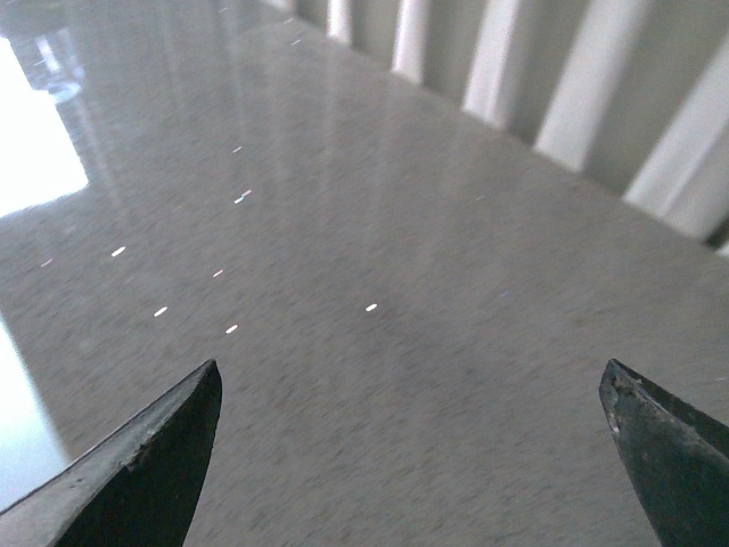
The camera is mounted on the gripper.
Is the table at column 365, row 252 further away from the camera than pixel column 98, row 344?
yes
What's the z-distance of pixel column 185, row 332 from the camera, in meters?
0.374 meters
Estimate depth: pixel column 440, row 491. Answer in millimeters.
308 millimeters
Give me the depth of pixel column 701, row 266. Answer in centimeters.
51.7 centimeters
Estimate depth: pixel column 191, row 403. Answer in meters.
0.083 meters
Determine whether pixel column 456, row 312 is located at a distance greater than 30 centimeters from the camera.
yes
